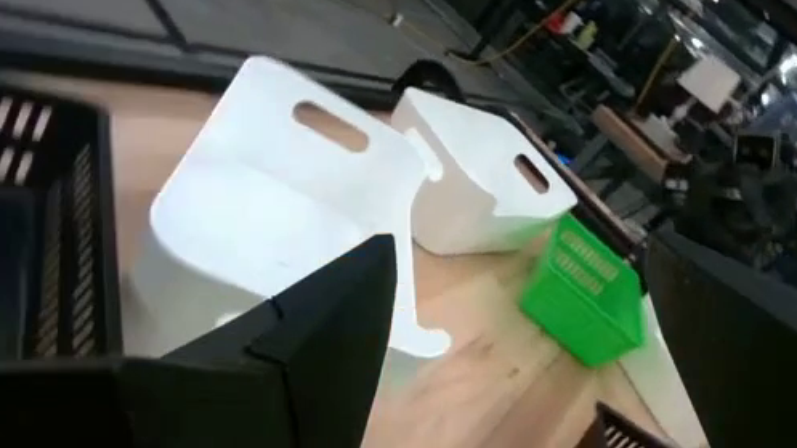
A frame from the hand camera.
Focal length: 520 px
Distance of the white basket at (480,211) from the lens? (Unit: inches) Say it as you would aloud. Seventeen inches
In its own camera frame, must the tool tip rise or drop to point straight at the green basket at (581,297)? Down
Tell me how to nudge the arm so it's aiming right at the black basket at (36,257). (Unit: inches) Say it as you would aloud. Left by eight inches, down by two inches
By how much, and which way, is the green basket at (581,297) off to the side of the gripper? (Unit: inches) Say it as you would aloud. Right by three inches
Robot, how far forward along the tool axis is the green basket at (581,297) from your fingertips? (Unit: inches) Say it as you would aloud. Eleven inches
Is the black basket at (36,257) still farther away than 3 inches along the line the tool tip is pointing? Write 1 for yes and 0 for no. 1
